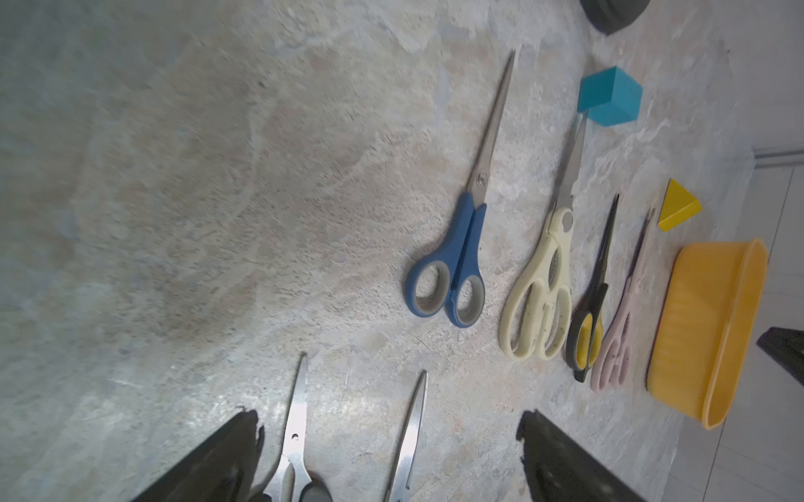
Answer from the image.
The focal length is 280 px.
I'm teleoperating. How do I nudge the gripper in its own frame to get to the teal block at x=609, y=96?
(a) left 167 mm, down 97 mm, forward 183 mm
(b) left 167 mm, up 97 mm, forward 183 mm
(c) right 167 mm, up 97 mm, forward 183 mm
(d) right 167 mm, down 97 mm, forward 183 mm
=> c
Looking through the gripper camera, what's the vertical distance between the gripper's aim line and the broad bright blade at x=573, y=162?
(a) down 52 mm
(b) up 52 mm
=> b
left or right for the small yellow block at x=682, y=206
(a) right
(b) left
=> a
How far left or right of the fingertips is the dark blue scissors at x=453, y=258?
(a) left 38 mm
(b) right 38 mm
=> b
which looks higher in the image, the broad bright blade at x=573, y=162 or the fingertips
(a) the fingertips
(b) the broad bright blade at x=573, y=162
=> b
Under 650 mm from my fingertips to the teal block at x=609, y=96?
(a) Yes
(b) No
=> a
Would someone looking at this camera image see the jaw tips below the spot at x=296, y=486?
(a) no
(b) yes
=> a
